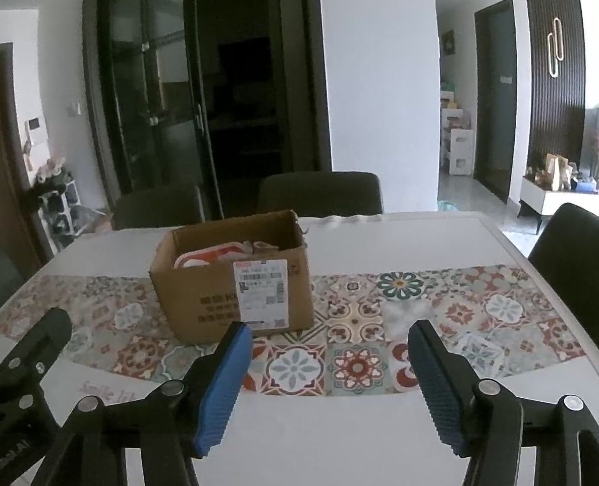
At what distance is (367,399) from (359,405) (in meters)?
0.014

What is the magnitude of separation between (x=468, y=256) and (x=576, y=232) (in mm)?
277

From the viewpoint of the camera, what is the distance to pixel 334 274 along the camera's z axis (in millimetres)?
634

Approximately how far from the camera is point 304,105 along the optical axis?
5.483 ft

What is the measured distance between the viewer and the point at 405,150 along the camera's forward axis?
156.1cm

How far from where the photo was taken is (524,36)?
1.689 metres

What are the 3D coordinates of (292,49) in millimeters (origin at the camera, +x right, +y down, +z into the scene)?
(-64, -1099, 1529)

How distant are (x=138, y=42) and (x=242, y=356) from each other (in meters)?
2.193

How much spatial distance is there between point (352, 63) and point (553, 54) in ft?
6.509

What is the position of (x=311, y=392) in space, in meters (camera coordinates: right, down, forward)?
(0.012, 0.203, 0.387)

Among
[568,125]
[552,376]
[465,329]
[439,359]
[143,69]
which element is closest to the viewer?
[439,359]

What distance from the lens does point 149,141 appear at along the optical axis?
72.17 inches

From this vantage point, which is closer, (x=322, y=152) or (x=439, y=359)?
(x=439, y=359)

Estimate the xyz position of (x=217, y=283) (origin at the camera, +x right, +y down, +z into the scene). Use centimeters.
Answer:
(-11.8, 5.8, 43.3)

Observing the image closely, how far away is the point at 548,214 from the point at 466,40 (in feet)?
7.689

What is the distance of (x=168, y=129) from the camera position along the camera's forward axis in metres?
1.780

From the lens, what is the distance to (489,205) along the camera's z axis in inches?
103.75

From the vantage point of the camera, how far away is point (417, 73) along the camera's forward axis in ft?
4.436

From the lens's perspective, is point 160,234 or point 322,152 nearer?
point 160,234

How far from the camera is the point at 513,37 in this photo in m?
1.931

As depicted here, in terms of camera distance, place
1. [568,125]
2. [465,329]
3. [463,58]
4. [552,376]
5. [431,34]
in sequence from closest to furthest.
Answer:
1. [552,376]
2. [465,329]
3. [431,34]
4. [568,125]
5. [463,58]

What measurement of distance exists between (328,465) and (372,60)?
64.04 inches
